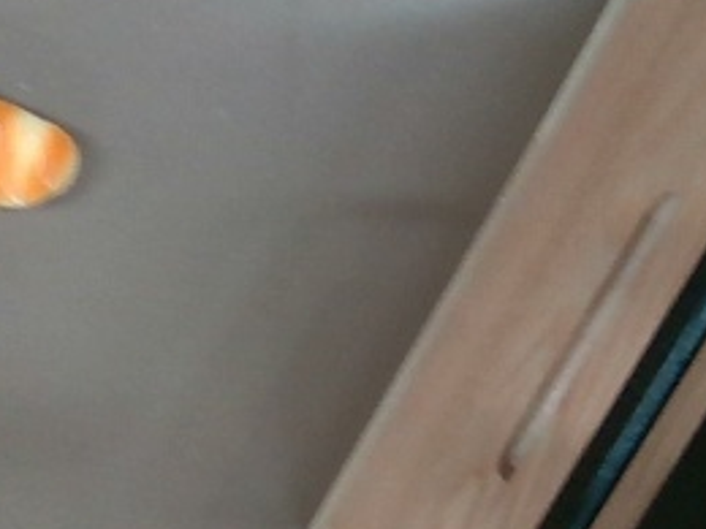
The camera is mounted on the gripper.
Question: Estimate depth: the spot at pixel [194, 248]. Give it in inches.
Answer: Around 20.4 in.

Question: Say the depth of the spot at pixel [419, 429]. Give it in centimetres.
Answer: Around 49.6 cm.

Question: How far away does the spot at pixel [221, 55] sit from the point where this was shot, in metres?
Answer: Around 0.503 m.

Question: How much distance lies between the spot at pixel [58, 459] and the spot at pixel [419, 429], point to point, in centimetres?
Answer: Around 18.3 cm.

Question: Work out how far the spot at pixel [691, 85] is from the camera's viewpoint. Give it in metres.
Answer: Around 0.429 m.

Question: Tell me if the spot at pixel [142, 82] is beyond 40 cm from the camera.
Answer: Yes.

